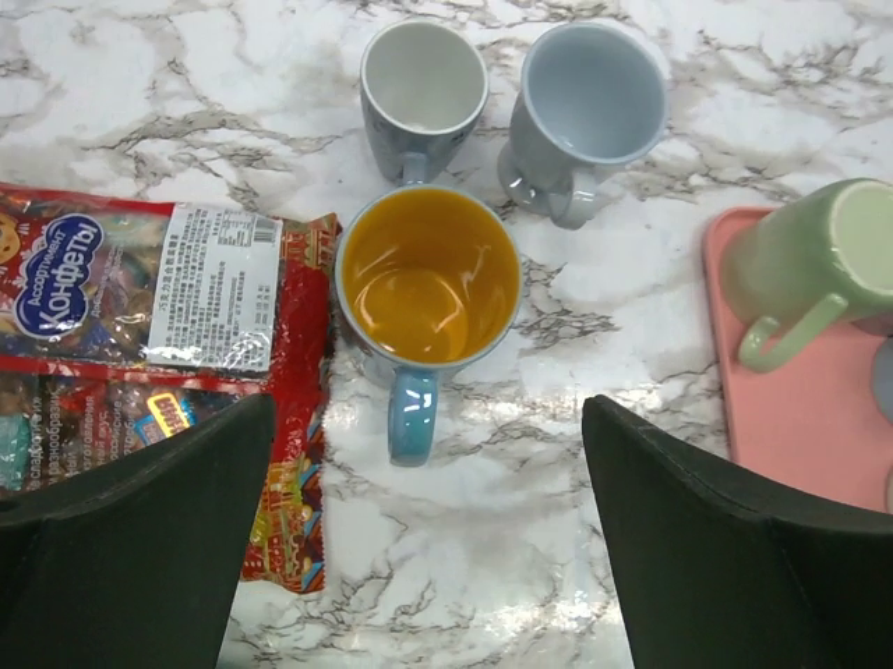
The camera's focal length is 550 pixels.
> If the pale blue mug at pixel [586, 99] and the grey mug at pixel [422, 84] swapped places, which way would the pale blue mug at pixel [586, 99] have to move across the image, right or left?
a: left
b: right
a
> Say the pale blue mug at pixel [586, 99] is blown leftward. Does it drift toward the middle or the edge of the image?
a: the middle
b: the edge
a
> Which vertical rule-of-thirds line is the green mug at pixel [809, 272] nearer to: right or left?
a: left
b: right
b
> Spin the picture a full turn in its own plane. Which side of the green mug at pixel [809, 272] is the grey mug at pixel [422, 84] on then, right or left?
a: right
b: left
b
